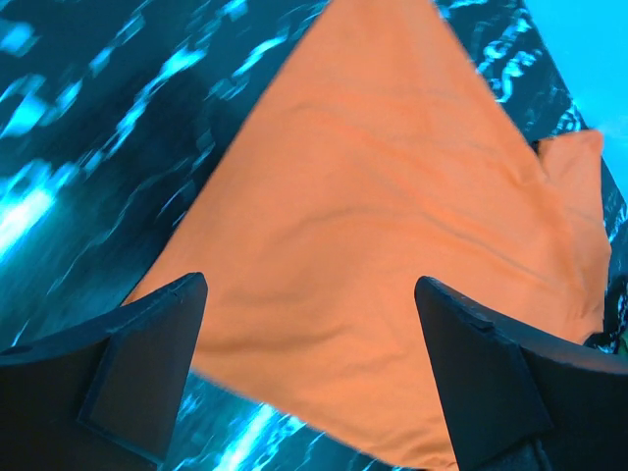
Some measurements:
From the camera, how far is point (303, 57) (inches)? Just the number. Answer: 13.1
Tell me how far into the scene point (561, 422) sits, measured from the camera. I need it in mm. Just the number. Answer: 63
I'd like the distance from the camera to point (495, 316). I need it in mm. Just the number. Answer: 101
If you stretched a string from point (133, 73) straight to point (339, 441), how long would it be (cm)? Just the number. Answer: 36.3
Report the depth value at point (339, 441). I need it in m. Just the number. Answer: 0.369
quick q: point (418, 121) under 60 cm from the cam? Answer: yes
